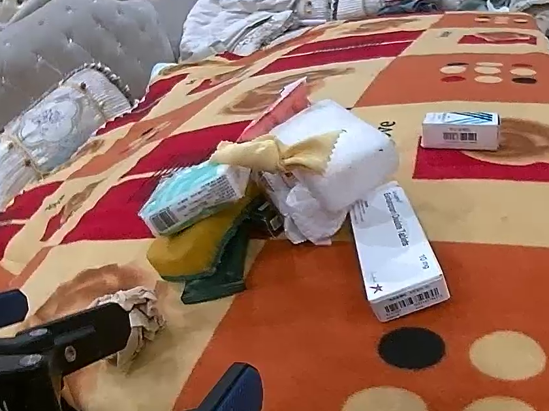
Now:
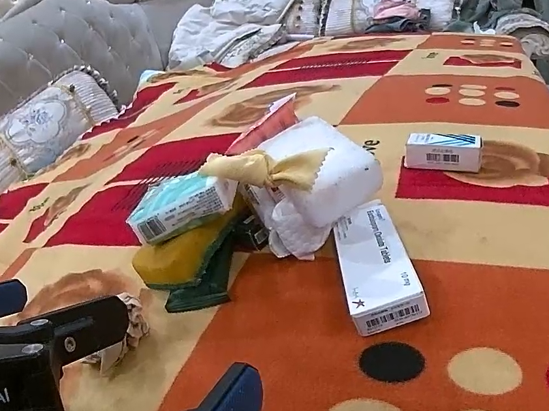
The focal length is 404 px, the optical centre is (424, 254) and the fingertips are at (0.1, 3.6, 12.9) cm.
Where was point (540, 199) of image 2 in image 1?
out of view
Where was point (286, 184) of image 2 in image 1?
[299, 169]
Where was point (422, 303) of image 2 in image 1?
[441, 286]
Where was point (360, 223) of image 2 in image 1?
[376, 206]
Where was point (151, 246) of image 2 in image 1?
[164, 238]
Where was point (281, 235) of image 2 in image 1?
[296, 221]
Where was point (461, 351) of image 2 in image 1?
[483, 335]
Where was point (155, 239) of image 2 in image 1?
[168, 231]
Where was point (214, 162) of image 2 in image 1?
[224, 150]
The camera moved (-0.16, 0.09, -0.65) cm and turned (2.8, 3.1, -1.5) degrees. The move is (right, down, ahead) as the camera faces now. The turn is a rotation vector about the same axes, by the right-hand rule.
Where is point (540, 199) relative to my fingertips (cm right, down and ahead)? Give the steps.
Match in image 1: out of view, so can't triangulate
Depth ~ 35.1 cm
Right of the camera ~ 10.5 cm
Down from the camera ~ -5.0 cm
Offset = (right, down, depth) - fingertips = (10.5, -5.0, 35.1) - (0.1, 3.6, 12.9) = (10.4, -8.6, 22.2) cm
Between the fingers? no
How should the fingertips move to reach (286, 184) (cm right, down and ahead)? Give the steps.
Match in image 1: (299, 169)
Lens distortion: small
Without the rotation = (299, 169) rotated by (-2.8, -3.1, 1.5) degrees = (278, 185)
Shift in x = 278 - 286 = -8 px, too small to triangulate
Depth ~ 24.0 cm
Right of the camera ~ -8.6 cm
Down from the camera ~ -4.3 cm
Offset = (right, down, depth) - fingertips = (-8.6, -4.3, 24.0) - (0.1, 3.6, 12.9) = (-8.7, -7.9, 11.1) cm
Between the fingers? no
